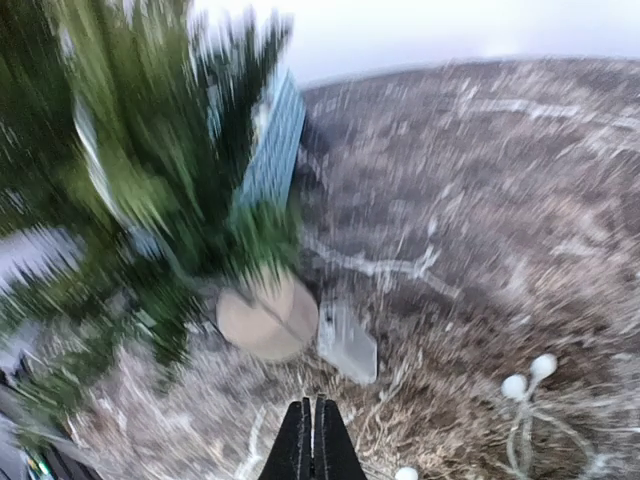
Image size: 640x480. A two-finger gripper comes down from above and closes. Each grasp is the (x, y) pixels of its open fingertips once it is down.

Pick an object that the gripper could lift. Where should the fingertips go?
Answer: [[323, 383], [371, 308]]

